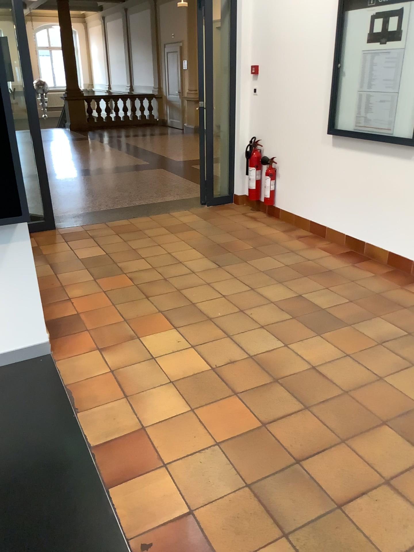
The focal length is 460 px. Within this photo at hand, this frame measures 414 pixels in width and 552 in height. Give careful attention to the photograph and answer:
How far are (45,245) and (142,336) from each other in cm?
194

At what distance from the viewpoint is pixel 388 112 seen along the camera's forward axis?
355 centimetres

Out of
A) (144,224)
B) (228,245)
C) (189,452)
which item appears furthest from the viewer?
(144,224)

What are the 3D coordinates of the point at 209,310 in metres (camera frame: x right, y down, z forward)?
(0.02, 0.28, 3.15)

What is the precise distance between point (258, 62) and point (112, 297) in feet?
10.6

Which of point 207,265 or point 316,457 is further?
point 207,265

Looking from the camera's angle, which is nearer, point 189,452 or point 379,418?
point 189,452

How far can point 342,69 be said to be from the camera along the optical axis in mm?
3867

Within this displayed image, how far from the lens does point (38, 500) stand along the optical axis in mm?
1754

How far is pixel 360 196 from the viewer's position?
4008mm

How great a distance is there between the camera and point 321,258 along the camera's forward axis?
401 centimetres

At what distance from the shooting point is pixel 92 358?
262 cm

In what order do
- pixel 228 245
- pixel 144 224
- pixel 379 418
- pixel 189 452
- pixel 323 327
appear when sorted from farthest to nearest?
pixel 144 224 → pixel 228 245 → pixel 323 327 → pixel 379 418 → pixel 189 452

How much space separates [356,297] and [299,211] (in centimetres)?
168

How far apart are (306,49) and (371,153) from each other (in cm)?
123

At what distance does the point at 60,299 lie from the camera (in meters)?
3.30

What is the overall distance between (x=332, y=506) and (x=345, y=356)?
41.5 inches

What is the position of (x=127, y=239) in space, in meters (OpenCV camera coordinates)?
(-0.76, -0.30, 4.45)

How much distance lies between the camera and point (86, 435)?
2059 mm

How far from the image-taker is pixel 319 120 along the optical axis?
4.25 meters

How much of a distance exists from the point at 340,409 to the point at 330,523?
0.64 m

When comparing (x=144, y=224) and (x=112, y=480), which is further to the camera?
(x=144, y=224)

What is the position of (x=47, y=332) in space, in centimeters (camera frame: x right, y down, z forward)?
(-100, 39, 289)
